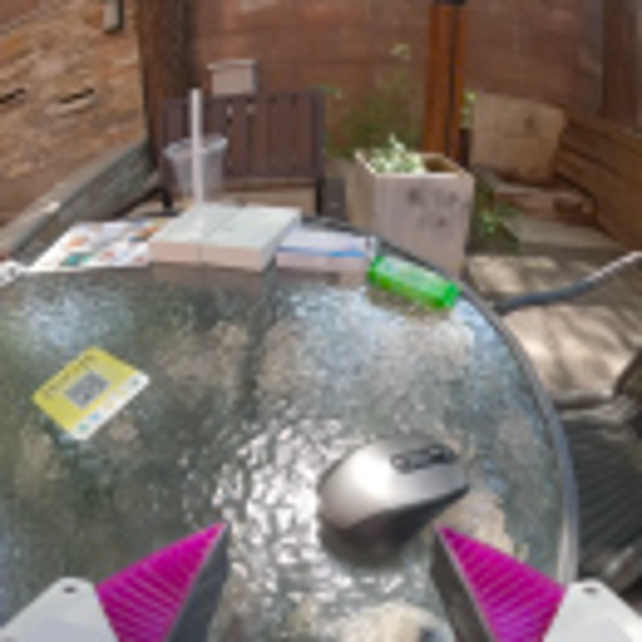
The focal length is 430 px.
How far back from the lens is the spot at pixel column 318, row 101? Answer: 1.08 m
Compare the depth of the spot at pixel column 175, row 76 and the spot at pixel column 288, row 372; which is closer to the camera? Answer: The spot at pixel column 288, row 372
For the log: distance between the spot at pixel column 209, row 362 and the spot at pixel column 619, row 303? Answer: 2.26 m
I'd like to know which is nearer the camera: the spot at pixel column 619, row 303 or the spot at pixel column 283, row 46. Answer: The spot at pixel column 619, row 303
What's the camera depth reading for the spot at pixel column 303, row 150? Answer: 1.15 m
